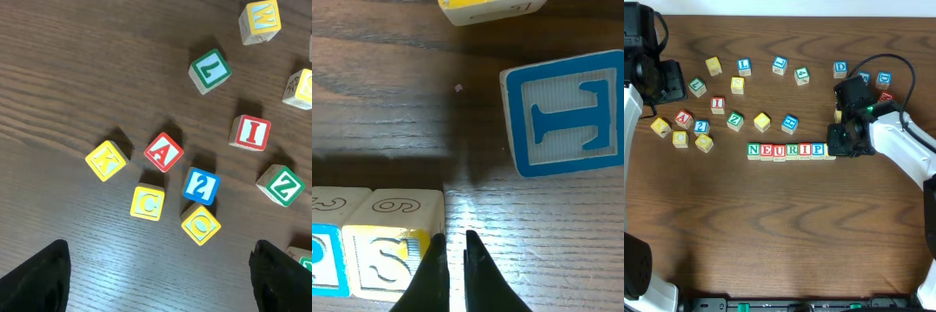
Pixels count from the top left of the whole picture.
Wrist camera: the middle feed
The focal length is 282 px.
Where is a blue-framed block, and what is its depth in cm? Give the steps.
Location: (569, 113)
Edge pixels: (562, 59), (578, 171)
Size in the image = √((578 − 562)² + (171 − 59)²) = 113 px
Physical size ≈ 3.0 cm
Depth = focal length × physical size ÷ size in the image = 282 × 3.0 ÷ 113 = 7.5 cm
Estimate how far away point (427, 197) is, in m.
0.110
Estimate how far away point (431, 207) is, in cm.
10.1
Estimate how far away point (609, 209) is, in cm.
11.0
